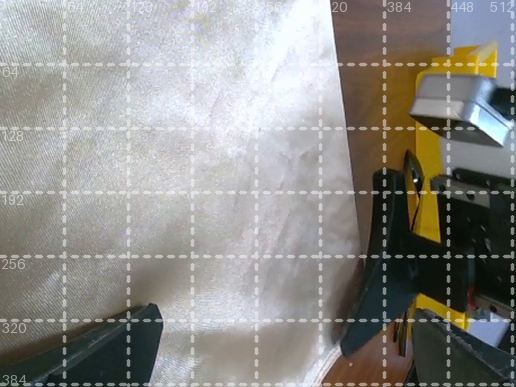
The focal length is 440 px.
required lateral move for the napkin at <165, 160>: left
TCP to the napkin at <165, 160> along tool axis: 1.7 inches
